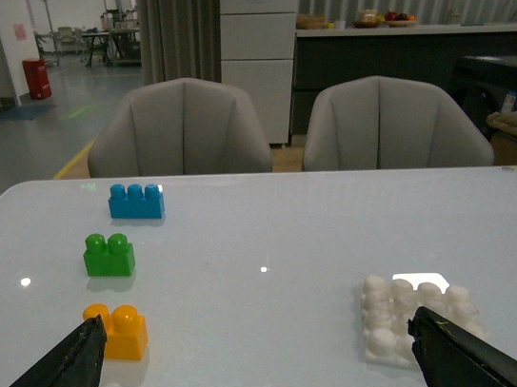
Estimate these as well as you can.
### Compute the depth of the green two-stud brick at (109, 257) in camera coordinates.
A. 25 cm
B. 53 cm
B

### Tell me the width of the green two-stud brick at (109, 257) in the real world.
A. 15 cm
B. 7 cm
B

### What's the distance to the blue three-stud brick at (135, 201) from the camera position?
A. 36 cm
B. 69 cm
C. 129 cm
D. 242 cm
B

